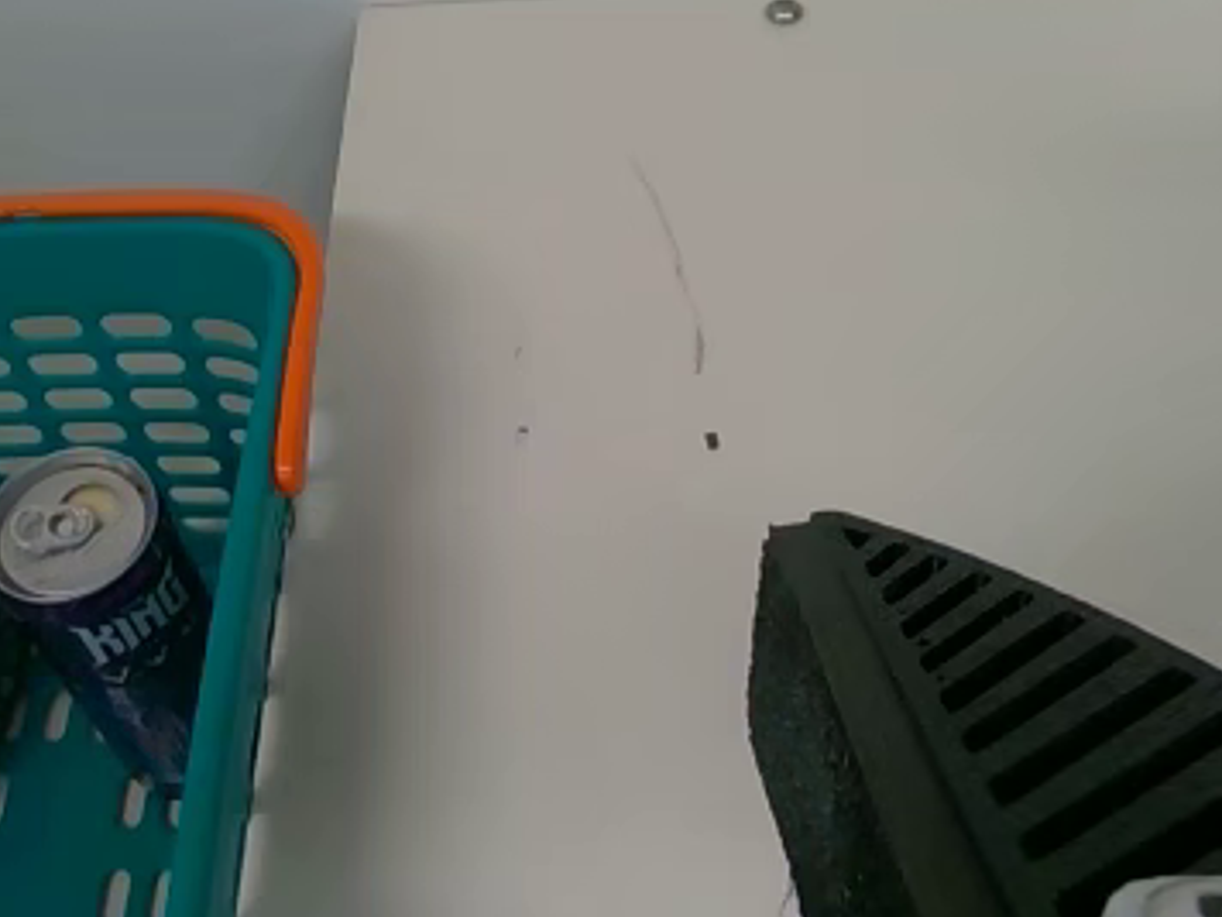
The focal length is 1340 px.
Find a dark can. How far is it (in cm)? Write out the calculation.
Position in the image: (84, 558)
Opposite edges: (54, 662), (189, 563)
Apparent span = sqrt((189 - 54)^2 + (662 - 563)^2) = 167 px
Real span ≈ 5.1 cm
Distance = focal length * real span / apparent span = 1340 * 5.1 / 167 = 40.9 cm
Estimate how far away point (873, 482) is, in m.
0.396
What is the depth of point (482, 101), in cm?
51.0
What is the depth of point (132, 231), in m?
0.441
